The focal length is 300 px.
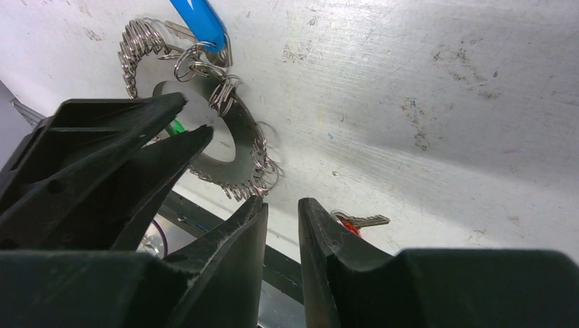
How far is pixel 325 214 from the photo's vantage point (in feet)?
0.36

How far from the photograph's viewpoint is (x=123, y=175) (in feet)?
0.67

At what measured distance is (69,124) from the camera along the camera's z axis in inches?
7.17

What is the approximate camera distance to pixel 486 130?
0.400 feet

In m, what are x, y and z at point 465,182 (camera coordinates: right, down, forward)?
(0.087, 0.009, 0.144)

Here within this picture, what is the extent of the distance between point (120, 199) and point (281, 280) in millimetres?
279

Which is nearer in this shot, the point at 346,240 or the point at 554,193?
the point at 346,240

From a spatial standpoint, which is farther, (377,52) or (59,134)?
(59,134)

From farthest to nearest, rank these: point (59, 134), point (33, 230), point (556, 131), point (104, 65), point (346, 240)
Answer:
point (104, 65) → point (59, 134) → point (33, 230) → point (556, 131) → point (346, 240)

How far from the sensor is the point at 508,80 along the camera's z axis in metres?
0.11

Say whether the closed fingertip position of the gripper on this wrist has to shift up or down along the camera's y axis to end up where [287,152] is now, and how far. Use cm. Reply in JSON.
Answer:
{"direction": "up", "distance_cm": 2.6}

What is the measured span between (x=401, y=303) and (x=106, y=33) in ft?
0.93

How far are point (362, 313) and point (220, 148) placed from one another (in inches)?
8.84

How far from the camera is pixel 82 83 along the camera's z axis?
0.34m

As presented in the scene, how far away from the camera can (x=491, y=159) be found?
129 mm

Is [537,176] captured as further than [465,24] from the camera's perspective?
Yes

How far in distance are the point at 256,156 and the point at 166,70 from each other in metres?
0.09

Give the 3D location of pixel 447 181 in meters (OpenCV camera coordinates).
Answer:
(0.082, 0.009, 0.150)

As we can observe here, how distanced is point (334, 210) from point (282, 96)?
0.10m

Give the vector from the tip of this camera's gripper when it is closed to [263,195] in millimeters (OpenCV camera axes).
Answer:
(-19, 11, 124)

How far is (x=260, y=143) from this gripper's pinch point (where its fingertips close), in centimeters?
7.4

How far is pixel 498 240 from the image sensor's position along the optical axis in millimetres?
156

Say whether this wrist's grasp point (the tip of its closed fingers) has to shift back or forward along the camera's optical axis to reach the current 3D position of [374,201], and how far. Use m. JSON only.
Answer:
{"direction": "forward", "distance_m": 0.043}

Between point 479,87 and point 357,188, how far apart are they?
0.318ft

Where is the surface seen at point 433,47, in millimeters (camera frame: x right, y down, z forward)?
(56, -44, 112)

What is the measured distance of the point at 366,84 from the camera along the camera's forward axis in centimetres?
13.8

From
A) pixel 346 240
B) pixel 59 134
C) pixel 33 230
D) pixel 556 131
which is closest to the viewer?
pixel 346 240
